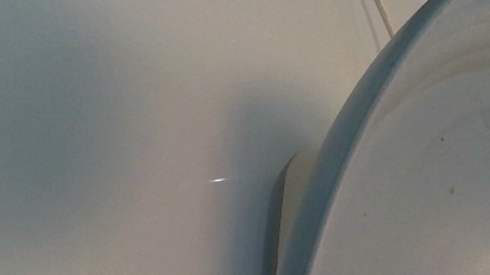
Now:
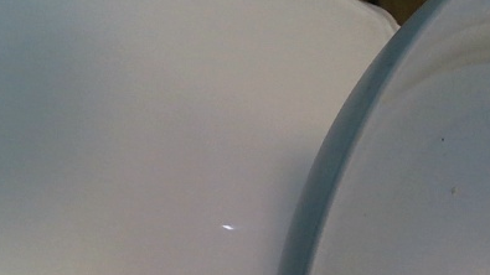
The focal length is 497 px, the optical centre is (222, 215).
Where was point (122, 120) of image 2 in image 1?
[38, 46]
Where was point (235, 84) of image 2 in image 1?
[176, 11]
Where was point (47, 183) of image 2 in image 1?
out of view
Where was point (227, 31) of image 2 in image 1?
out of view
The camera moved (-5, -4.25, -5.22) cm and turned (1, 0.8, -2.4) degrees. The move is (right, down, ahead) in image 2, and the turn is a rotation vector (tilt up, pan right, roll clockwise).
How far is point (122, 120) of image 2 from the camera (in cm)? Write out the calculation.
Match in image 1: (38, 46)
Lens distortion: small
With the camera's turn undone = (38, 46) rotated by (-1, -0.8, 2.4) degrees = (38, 47)
Disparity in x = 38 − 122 = -84 px
Pixels from centre = 38 − 222 = -184 px
Depth = (focal length × move right − pixels from centre × move ahead) ÷ disparity = (497 × (-5) − (-184) × (-5.22)) ÷ (-84) = (-2485 − 960.48) ÷ (-84) = -3445.48 ÷ (-84) = 41.0 cm
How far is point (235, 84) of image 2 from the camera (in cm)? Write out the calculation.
Match in image 1: (176, 11)
Lens distortion: small
With the camera's turn undone = (176, 11) rotated by (-1, -0.8, 2.4) degrees = (178, 19)
Disparity in y = 19 − 84 = -65 px
Pixels from centre = 19 − 215 = -196 px
Depth = (focal length × move down − pixels from centre × move ahead) ÷ disparity = (497 × (-4.25) − (-196) × (-5.22)) ÷ (-65) = (-2112.25 − 1023.12) ÷ (-65) = -3135.37 ÷ (-65) = 48.2 cm
